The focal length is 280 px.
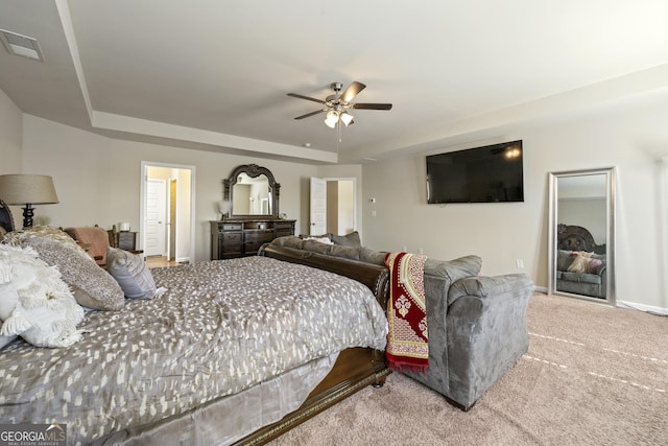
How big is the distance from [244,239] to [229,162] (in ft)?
5.48

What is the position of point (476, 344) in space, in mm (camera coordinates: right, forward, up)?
(840, 1661, -714)

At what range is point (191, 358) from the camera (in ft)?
3.78

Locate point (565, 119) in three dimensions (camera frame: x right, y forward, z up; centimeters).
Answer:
(312, 381, 140)

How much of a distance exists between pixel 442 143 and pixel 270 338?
4681 millimetres

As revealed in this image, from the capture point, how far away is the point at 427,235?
5.73 meters

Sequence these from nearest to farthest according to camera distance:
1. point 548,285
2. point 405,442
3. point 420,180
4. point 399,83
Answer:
point 405,442 → point 399,83 → point 548,285 → point 420,180

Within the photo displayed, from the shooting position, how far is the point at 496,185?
4652mm

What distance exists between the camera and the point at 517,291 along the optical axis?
74.2 inches

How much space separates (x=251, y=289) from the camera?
175 centimetres

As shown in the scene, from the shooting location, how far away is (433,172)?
549 cm

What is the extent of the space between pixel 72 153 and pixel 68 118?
0.59 metres

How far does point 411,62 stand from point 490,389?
2848 millimetres

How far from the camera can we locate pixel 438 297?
5.78 ft

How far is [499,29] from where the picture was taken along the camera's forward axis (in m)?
2.30

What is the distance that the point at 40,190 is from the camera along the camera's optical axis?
2.28 meters

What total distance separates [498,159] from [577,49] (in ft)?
7.04

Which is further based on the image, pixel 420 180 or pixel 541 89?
pixel 420 180

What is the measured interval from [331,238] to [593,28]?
3.66m

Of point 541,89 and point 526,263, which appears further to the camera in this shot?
point 526,263

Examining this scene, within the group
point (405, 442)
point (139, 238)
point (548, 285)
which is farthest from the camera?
point (139, 238)

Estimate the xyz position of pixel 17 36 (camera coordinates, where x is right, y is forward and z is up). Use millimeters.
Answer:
(-2195, 1952, 1295)
